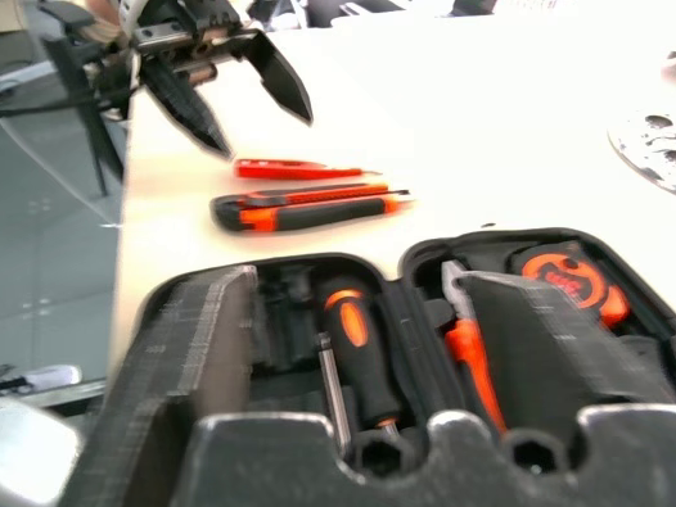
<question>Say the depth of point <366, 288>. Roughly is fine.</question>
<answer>30 cm</answer>
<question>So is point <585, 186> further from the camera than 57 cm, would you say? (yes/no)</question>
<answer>no</answer>
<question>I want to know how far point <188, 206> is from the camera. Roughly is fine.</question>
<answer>39 cm</answer>
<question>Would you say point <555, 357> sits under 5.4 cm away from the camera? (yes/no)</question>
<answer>no</answer>
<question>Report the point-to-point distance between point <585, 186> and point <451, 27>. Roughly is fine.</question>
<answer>37 cm</answer>
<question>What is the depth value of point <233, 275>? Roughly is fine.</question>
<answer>10 cm</answer>
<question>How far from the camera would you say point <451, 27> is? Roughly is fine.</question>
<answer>70 cm</answer>
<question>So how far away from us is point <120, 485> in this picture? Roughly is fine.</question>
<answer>6 cm</answer>
